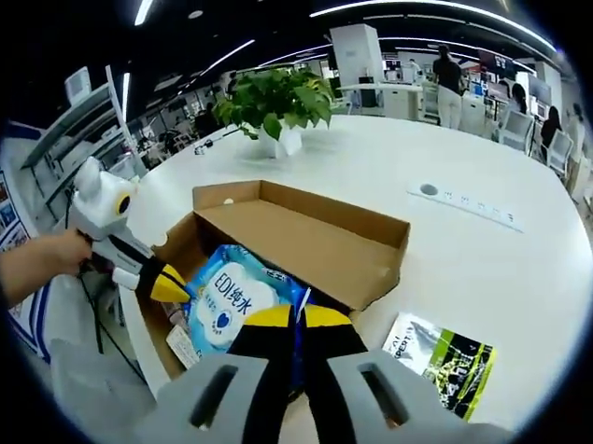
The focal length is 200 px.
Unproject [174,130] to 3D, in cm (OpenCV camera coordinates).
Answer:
(-359.0, -267.9, 449.5)

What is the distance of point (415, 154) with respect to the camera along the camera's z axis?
0.465 meters

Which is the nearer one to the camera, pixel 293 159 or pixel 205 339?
pixel 205 339

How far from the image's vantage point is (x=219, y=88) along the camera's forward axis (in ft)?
16.238

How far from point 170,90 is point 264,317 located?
7.084 meters

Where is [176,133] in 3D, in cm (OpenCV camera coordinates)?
(-344.1, -252.3, 448.8)

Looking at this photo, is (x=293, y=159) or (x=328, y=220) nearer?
(x=328, y=220)

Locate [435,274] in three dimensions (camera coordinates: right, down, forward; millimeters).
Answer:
(190, 73, 214)

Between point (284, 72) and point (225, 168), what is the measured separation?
0.398 meters

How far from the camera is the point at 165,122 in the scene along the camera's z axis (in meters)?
4.585

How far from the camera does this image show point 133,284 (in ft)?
0.476

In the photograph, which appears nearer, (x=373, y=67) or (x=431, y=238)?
(x=431, y=238)

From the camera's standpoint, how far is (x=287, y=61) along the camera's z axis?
465.6 cm

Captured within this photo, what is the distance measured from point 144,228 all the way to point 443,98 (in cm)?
288.5

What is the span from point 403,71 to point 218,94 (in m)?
5.507

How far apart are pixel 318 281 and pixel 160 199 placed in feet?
2.488

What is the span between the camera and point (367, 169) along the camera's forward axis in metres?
0.451

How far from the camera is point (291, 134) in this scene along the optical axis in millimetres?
584

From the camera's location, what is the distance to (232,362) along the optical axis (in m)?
0.054

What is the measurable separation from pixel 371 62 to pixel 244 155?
5.091 meters

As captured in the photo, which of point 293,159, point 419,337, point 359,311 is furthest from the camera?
point 293,159

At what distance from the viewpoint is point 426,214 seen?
0.977 ft

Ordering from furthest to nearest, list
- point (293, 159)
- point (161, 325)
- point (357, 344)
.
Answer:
1. point (293, 159)
2. point (161, 325)
3. point (357, 344)
